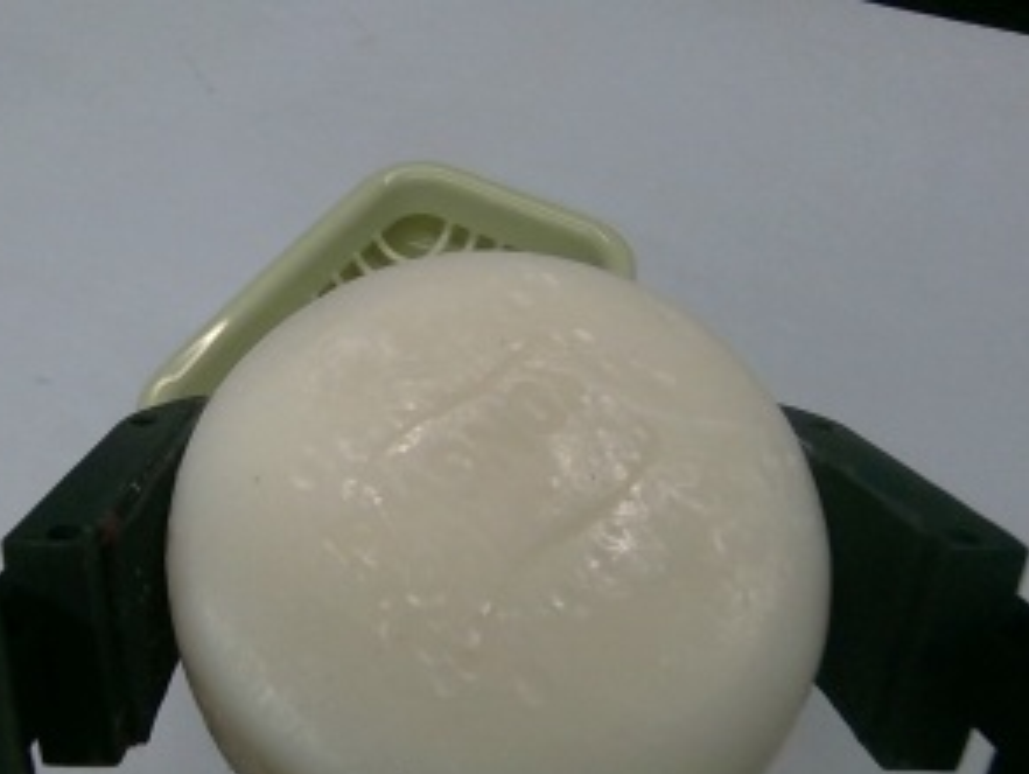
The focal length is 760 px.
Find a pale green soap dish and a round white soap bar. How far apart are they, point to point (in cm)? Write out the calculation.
Pale green soap dish: pixel (421, 211), depth ≈ 22.8 cm
Round white soap bar: pixel (498, 537), depth ≈ 6.8 cm
Gap across the image ≈ 7.3 cm
Depth gap = 22.8 − 6.8 = 16.0 cm
Distance = √(gap across the image² + depth gap²) = √(7.3² + 16.0²) = 17.6 cm
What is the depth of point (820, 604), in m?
0.07
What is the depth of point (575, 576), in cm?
6.7
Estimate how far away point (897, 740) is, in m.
0.07
